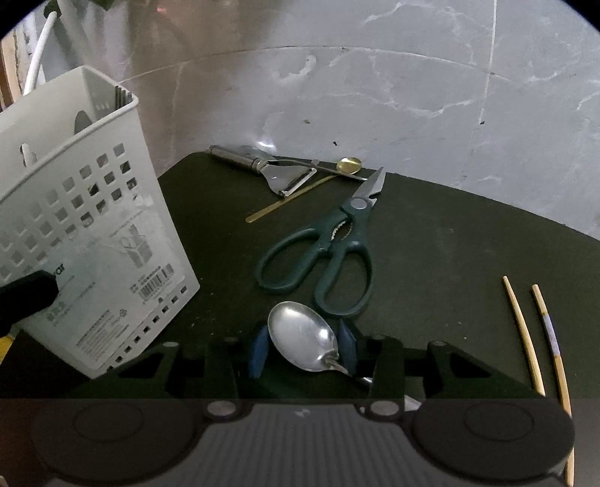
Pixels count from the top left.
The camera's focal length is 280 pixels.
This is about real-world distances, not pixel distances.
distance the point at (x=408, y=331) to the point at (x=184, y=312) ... 15.3cm
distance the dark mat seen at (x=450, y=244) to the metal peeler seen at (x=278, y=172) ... 18.5cm
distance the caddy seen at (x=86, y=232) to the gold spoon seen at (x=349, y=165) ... 25.6cm
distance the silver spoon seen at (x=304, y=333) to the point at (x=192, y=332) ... 8.6cm
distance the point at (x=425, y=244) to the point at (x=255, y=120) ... 23.2cm
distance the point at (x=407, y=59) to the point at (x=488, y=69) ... 7.8cm
